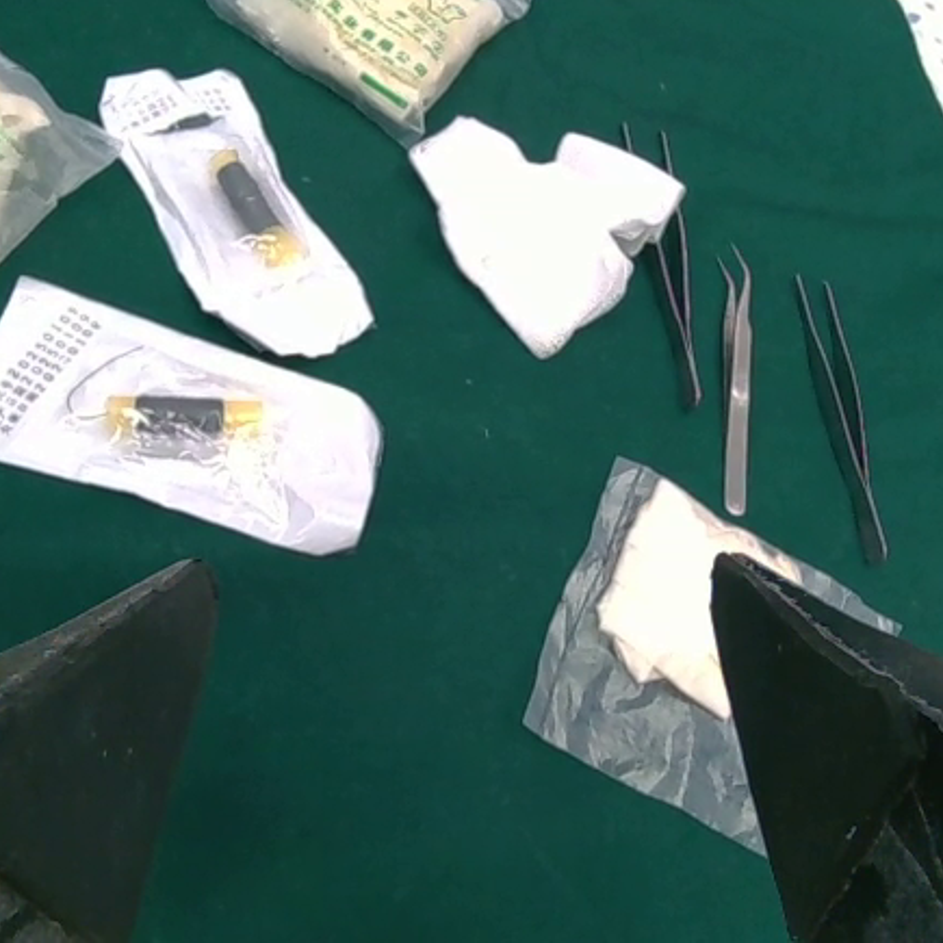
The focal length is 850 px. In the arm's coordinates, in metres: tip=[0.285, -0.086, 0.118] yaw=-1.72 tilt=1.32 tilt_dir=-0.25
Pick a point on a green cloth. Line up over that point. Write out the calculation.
Green cloth: pixel (369, 796)
Going straight down, the gripper lands at: (332, 671)
Offset right in the image: about 0.013 m
Offset up in the image: about -0.032 m
Image right, in the arm's axes = (cos(yaw), sin(yaw)) = (cos(-1.72), sin(-1.72)) = (-0.149, -0.989)
Image up, in the arm's axes = (-sin(yaw), cos(yaw)) = (0.989, -0.149)
Move = offset right * image right + offset up * image up = 0.013 * (-0.149, -0.989) + (-0.032) * (0.989, -0.149) = (-0.034, -0.008) m
New position = tip + move = (0.285, -0.086) + (-0.034, -0.008) = (0.251, -0.094) m
Length of the move = sqrt((-0.034)^2 + (-0.008)^2) = 0.035 m
Already lined up (within 0.02 m)? 0.035 >= 0.02, so no
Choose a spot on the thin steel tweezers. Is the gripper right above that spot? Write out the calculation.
Thin steel tweezers: pixel (831, 369)
Going straight down, the gripper lands at: (332, 671)
Offset right in the image: about 0.207 m
Offset up in the image: about 0.143 m
Image right, in the arm's axes = (cos(yaw), sin(yaw)) = (cos(-1.72), sin(-1.72)) = (-0.149, -0.989)
Image up, in the arm's axes = (-sin(yaw), cos(yaw)) = (0.989, -0.149)
Move = offset right * image right + offset up * image up = 0.207 * (-0.149, -0.989) + 0.143 * (0.989, -0.149) = (0.111, -0.226) m
New position = tip + move = (0.285, -0.086) + (0.111, -0.226) = (0.396, -0.312) m
Length of the move = sqrt(0.111^2 + (-0.226)^2) = 0.252 m
Lined up (within 0.02 m)? 0.252 >= 0.02, so no
